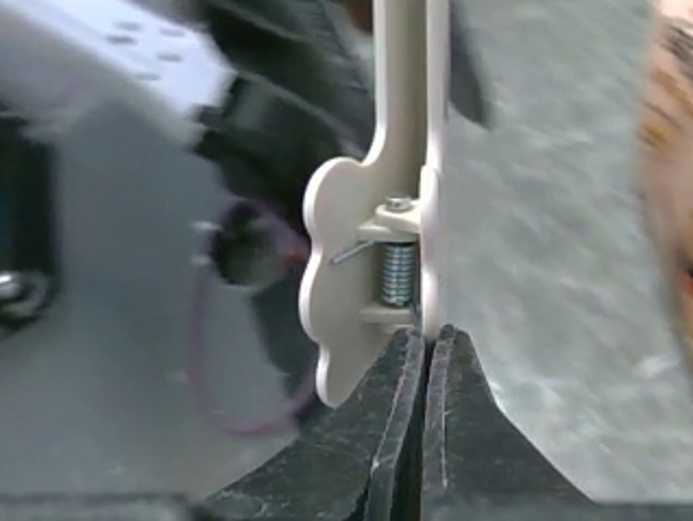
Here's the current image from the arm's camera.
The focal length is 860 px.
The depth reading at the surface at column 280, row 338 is 65.2 cm.
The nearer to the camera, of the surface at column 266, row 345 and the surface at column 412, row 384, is the surface at column 412, row 384.
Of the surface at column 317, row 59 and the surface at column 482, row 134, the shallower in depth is the surface at column 317, row 59.
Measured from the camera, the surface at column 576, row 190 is 59.0 cm away.
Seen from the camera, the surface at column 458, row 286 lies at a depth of 60.3 cm.
